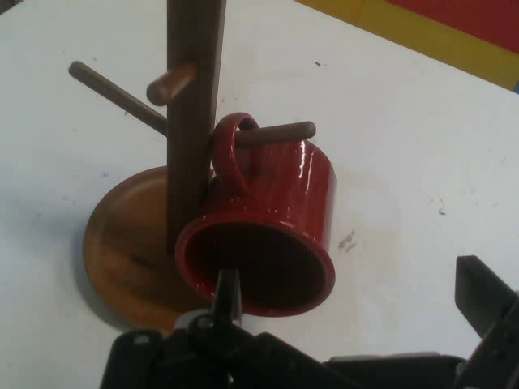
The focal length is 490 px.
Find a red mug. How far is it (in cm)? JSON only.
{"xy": [274, 245], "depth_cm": 35.8}
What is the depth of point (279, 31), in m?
0.599
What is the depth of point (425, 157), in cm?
51.0
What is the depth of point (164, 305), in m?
0.364
